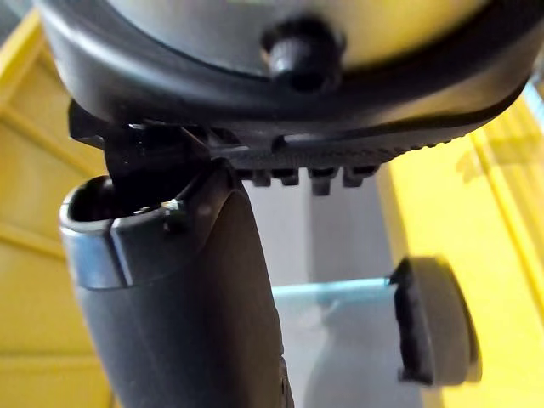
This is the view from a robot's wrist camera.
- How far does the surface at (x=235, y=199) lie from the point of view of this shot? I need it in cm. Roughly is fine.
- Around 7 cm.
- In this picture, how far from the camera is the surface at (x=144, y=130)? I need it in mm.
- 66 mm from the camera.
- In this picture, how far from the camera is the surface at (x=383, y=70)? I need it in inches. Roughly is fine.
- It's 2 in away.
